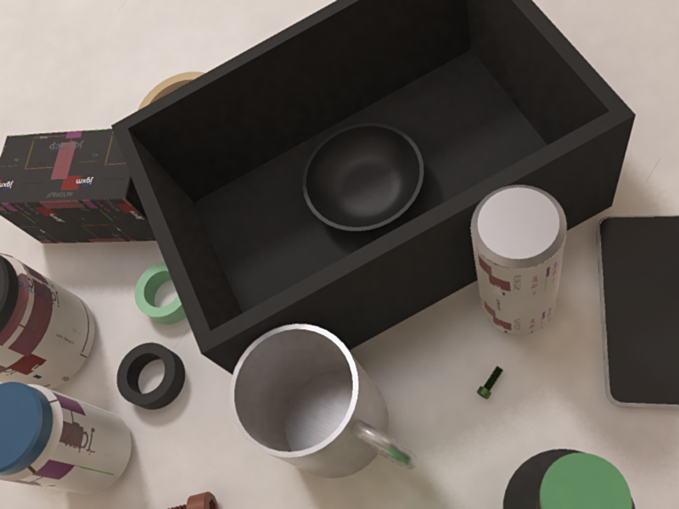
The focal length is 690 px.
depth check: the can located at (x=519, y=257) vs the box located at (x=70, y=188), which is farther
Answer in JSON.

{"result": "box"}

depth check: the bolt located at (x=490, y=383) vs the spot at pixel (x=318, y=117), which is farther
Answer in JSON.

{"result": "spot at pixel (x=318, y=117)"}

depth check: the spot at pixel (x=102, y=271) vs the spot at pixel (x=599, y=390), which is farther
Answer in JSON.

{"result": "spot at pixel (x=102, y=271)"}

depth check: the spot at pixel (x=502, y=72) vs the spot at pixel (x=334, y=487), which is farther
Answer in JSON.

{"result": "spot at pixel (x=502, y=72)"}

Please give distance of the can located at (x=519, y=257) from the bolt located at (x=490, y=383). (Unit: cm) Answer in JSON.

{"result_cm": 13.5}

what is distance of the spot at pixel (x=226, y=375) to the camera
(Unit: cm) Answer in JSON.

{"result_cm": 54.2}

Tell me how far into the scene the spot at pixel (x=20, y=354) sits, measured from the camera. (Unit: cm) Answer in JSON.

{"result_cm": 50.8}

